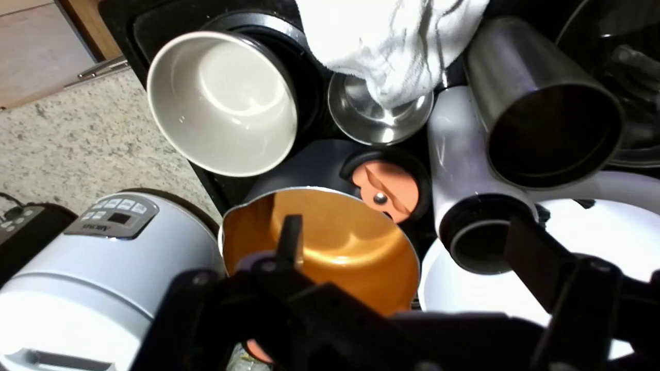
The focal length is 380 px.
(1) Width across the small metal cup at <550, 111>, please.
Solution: About 0.080 metres
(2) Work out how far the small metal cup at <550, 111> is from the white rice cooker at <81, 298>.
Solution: About 0.529 metres
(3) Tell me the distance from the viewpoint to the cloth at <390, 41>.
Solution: About 0.315 metres
